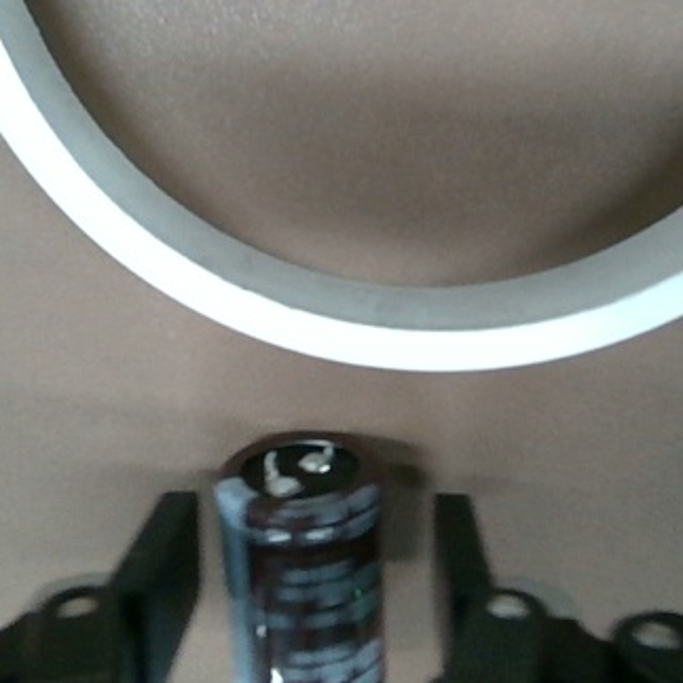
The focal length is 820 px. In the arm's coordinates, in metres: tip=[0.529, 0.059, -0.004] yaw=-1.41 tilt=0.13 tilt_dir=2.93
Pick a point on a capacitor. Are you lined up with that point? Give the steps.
Capacitor: pixel (299, 495)
Going straight down, the gripper lands at: (312, 566)
Offset right in the image ≈ 0.000 m
Offset up in the image ≈ 0.026 m
Image right, in the arm's axes = (cos(yaw), sin(yaw)) = (cos(-1.41), sin(-1.41)) = (0.160, -0.987)
Image up, in the arm's axes = (-sin(yaw), cos(yaw)) = (0.987, 0.160)
Move = offset right × image right + offset up × image up = 0.000 × (0.160, -0.987) + 0.026 × (0.987, 0.160) = (0.026, 0.004) m
Target = tip + move = (0.529, 0.059) + (0.026, 0.004) = (0.555, 0.063) m
Length of the move = √(0.026² + 0.004²) = 0.026 m
Lined up (within 0.02 m)? 0.026 ≥ 0.02, so no
